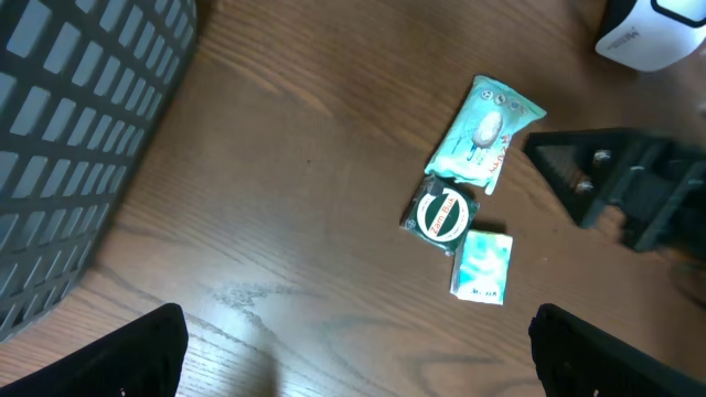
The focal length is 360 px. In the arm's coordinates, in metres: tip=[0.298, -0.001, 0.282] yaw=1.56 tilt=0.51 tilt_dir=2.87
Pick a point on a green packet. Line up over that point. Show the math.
Green packet: pixel (479, 279)
Where the gripper would land: (315, 240)
Gap right in the image ≈ 0.171 m
Gap up in the image ≈ -0.039 m
Image right, in the arm's axes = (cos(yaw), sin(yaw)) = (cos(1.56), sin(1.56)) = (0.011, 1.000)
Image up, in the arm's axes = (-sin(yaw), cos(yaw)) = (-1.000, 0.011)
Move = gap right × image right + gap up × image up = 0.171 × (0.011, 1.000) + (-0.039) × (-1.000, 0.011) = (0.041, 0.171) m
New position = tip + move = (0.298, -0.001) + (0.041, 0.171) = (0.339, 0.170) m
Distance to move = √(0.041² + 0.171²) = 0.176 m
Lined up before the move (within 0.02 m)? 0.176 ≥ 0.02, so no
